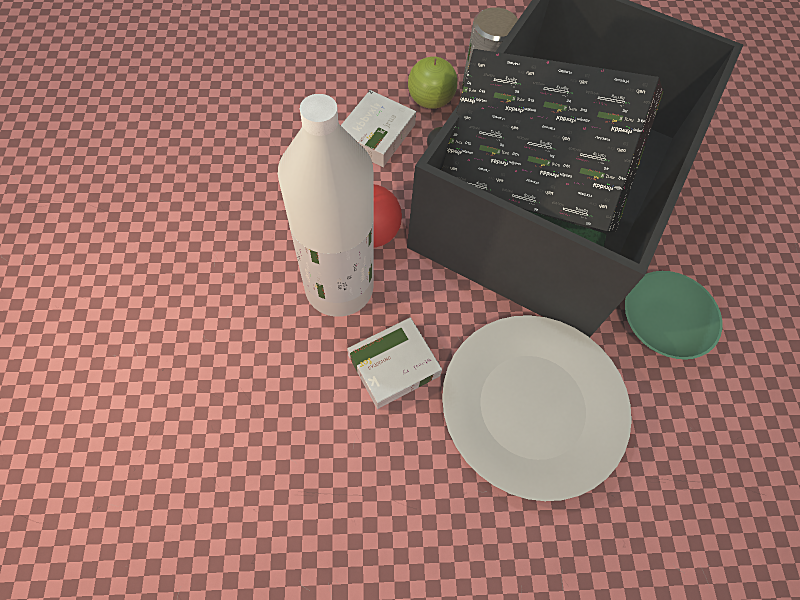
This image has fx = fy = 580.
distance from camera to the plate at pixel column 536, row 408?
That's 68.2 cm.
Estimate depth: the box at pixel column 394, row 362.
Approximately 67.5 cm.
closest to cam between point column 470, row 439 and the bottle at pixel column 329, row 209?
The bottle at pixel column 329, row 209 is the nearer one.
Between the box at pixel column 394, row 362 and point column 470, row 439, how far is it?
12.2 cm or so.
